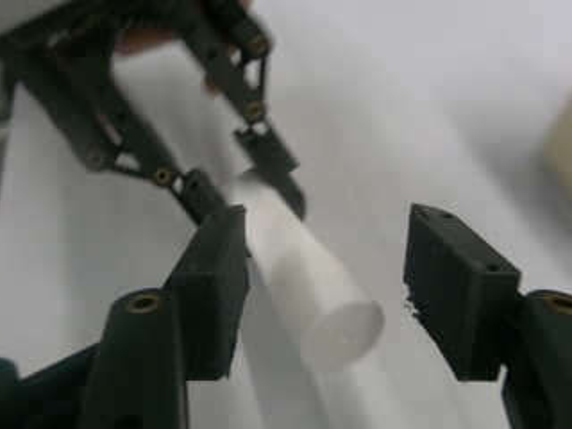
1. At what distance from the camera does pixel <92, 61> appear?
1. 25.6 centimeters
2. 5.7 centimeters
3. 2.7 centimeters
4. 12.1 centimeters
4.
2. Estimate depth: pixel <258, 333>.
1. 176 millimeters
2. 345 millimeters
1.
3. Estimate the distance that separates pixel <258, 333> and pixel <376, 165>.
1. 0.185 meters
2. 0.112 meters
2.
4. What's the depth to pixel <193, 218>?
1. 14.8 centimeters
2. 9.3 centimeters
1.
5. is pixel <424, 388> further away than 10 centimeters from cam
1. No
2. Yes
2.
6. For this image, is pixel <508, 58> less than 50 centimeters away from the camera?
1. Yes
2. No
1.
